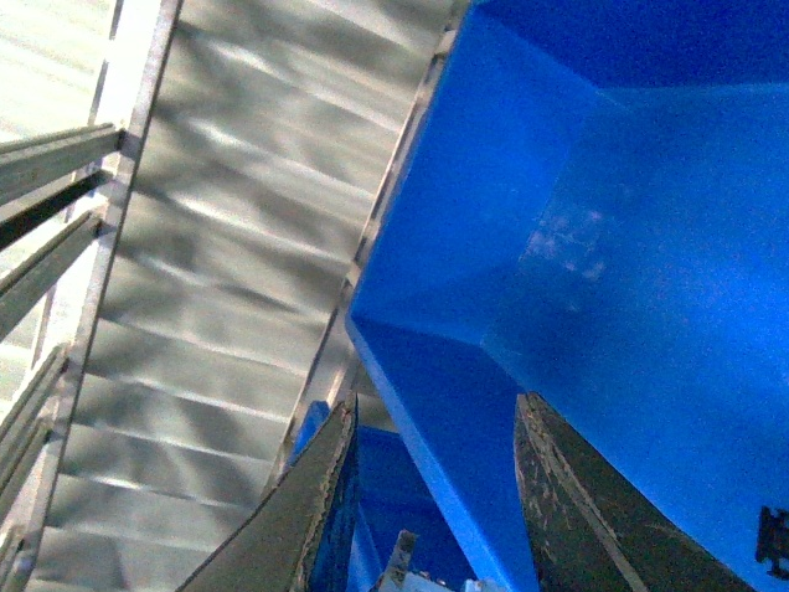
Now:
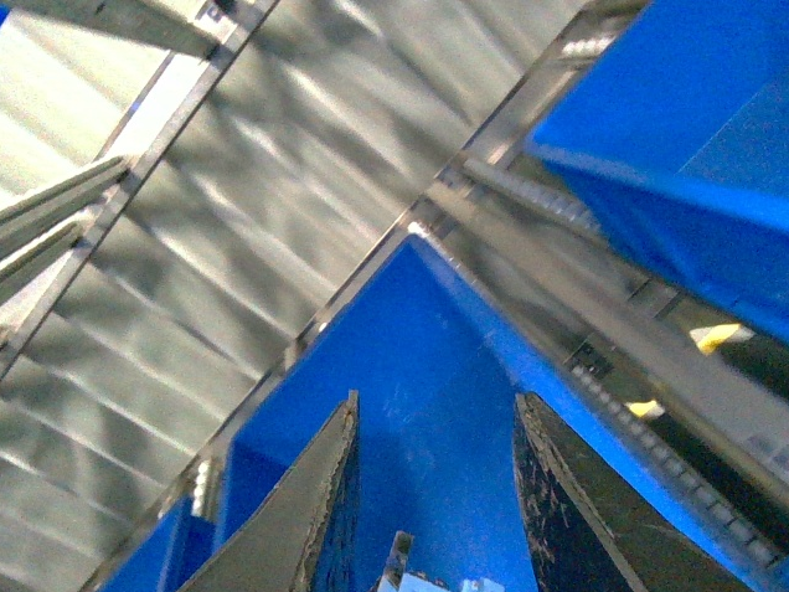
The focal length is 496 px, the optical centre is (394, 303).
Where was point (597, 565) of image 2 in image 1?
on the gripper
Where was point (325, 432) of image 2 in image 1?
on the gripper
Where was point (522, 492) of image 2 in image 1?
on the gripper
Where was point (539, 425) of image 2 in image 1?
on the gripper
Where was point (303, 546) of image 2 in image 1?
on the gripper
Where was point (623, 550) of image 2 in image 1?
on the gripper
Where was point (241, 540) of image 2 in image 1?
on the gripper
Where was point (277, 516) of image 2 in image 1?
on the gripper
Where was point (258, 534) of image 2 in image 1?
on the gripper
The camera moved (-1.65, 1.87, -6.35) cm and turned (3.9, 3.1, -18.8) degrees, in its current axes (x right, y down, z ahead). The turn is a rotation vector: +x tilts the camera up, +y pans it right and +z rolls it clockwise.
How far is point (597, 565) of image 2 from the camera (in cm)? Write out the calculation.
Same point in image 1: it moves with the camera, so can't triangulate
Depth by eye ~ 6.4 cm
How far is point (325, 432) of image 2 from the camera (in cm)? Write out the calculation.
Same point in image 1: it moves with the camera, so can't triangulate
Depth by eye ~ 8.4 cm
